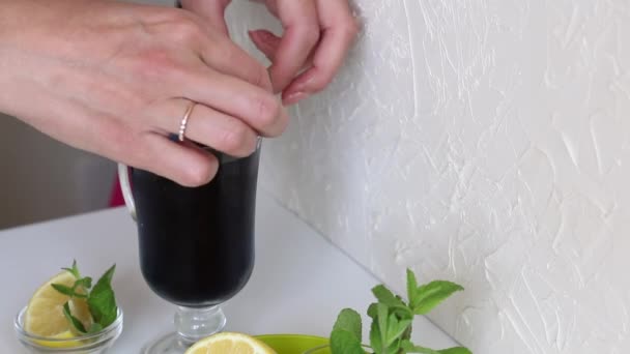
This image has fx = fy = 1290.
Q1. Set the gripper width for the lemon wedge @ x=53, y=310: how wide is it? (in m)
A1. approx. 0.033 meters

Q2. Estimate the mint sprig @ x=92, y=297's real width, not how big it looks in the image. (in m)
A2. approx. 0.042 meters

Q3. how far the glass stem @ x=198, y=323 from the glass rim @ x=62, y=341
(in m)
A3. approx. 0.080 meters

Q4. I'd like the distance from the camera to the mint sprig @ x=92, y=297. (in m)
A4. approx. 0.750 meters

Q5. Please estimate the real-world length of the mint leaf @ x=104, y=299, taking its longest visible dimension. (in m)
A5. approx. 0.034 meters

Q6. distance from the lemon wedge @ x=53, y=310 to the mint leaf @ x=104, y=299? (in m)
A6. approx. 0.032 meters

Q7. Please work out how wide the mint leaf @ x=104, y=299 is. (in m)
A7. approx. 0.016 meters

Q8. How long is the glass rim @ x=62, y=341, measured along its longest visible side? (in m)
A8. approx. 0.059 meters

